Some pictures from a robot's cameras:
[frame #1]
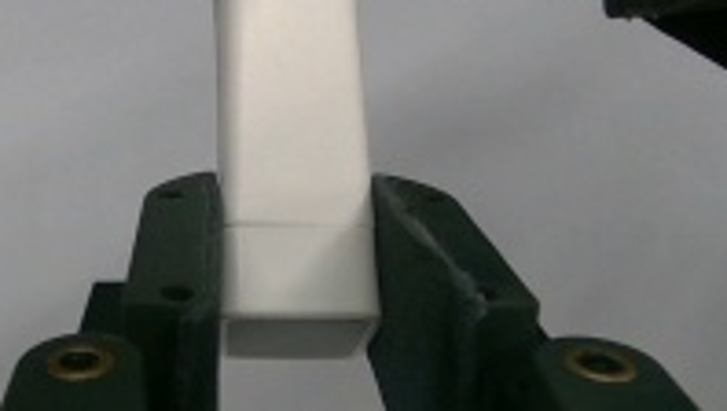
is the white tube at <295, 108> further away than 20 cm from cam no
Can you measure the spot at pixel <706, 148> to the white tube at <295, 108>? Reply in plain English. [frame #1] approx 27.8 cm
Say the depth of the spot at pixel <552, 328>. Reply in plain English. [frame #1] It's about 24.0 cm away.
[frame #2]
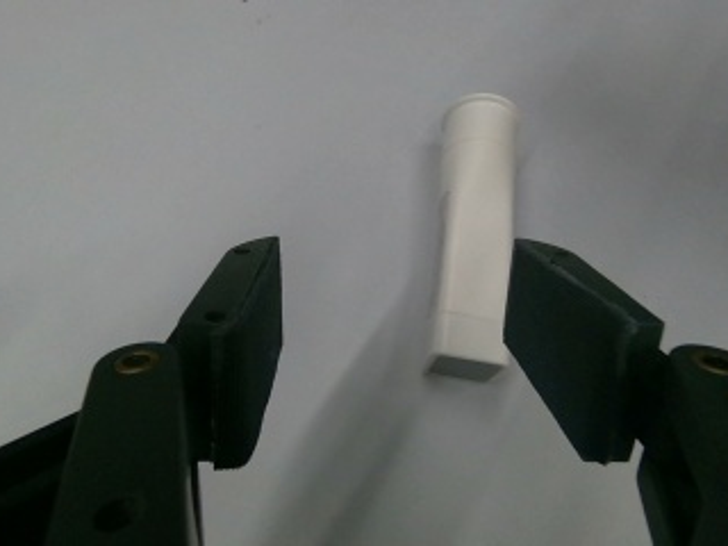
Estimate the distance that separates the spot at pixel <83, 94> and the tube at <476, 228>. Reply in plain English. approx 15.3 cm
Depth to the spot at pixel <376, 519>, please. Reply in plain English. Roughly 12.3 cm.
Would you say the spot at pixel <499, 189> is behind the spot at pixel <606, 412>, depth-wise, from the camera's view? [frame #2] yes
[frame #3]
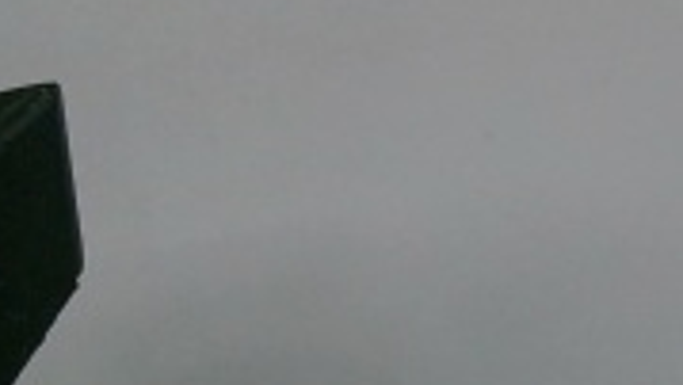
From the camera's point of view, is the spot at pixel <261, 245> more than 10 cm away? yes
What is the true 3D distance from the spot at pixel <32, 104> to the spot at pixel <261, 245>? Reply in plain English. 12.1 cm
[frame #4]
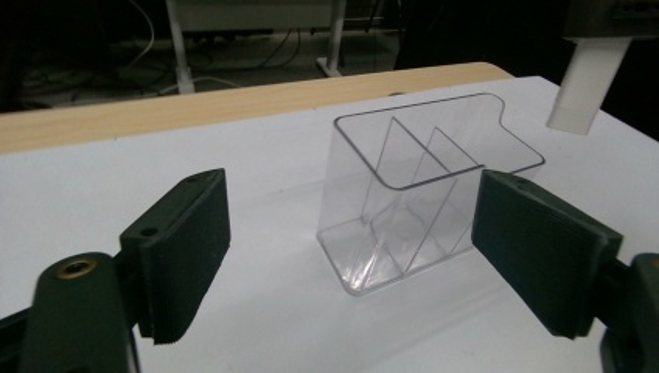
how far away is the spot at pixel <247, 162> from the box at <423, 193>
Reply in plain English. Around 18.7 cm, point to point.
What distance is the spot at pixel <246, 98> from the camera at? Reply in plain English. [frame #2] The spot at pixel <246, 98> sits about 18.8 cm away.
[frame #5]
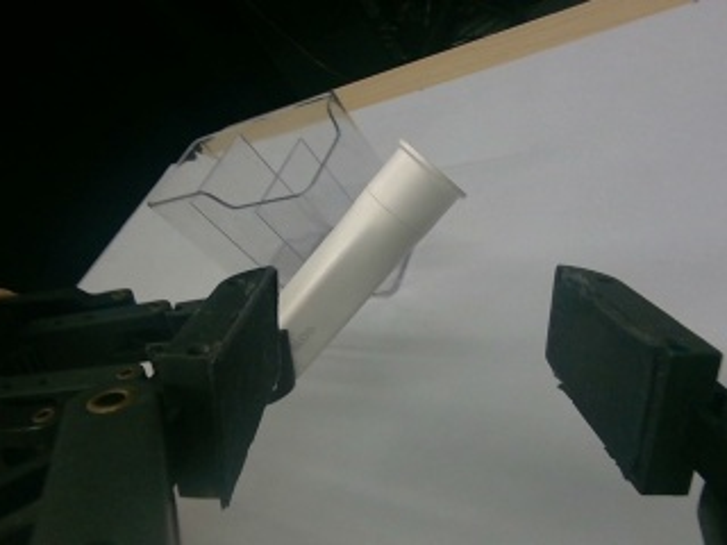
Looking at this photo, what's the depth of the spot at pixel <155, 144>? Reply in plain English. It's roughly 130.8 cm from the lens.
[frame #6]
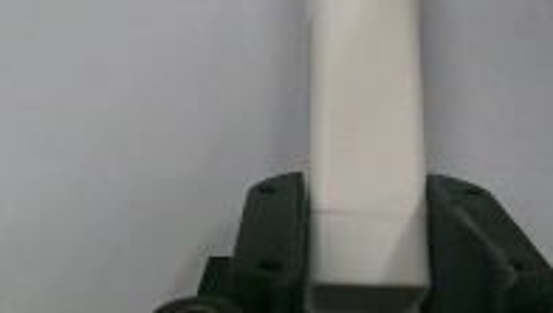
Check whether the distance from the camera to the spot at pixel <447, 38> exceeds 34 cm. no
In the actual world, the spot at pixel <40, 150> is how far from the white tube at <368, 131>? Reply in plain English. About 6.9 cm, straight-line.
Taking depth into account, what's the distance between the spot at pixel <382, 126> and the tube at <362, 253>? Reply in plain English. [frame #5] About 29.4 cm, straight-line.
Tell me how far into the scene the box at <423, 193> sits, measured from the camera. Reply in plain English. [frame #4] Roughly 16.4 cm from the viewpoint.
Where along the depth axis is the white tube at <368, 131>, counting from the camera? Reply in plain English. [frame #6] 9.2 cm from the camera.
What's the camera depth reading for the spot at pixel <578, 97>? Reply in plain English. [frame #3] 24.3 cm from the camera.
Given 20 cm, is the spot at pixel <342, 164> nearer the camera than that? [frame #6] yes
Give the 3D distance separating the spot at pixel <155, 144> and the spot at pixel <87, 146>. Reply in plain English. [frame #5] About 16.9 cm apart.
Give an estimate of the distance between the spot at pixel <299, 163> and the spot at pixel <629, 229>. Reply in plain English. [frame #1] My estimate is 21.4 cm.
